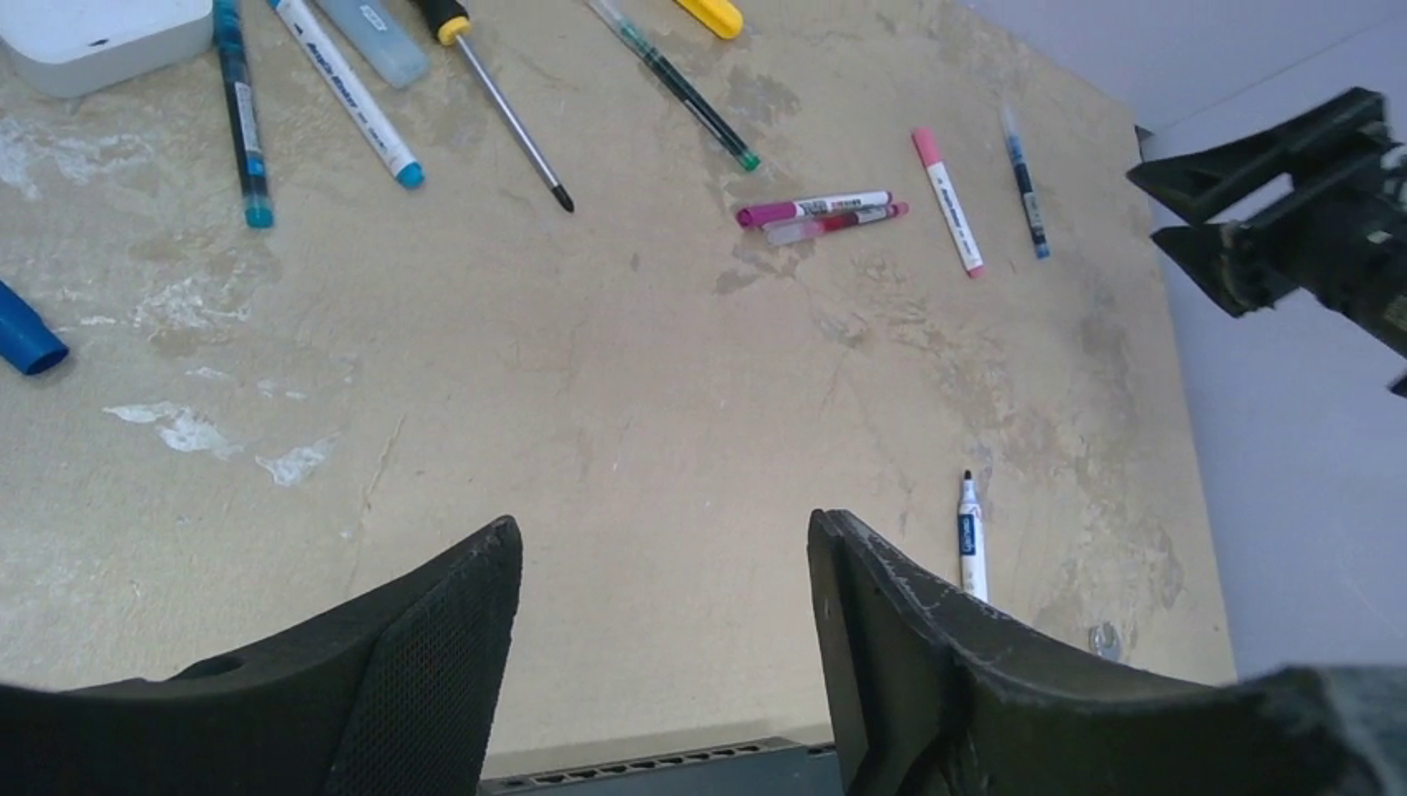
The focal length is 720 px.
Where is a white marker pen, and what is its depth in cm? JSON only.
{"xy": [925, 141], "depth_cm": 55.3}
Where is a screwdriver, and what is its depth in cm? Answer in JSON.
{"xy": [452, 33], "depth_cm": 34.3}
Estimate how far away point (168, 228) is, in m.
0.274
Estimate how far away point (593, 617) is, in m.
0.335
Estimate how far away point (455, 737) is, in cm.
10.6
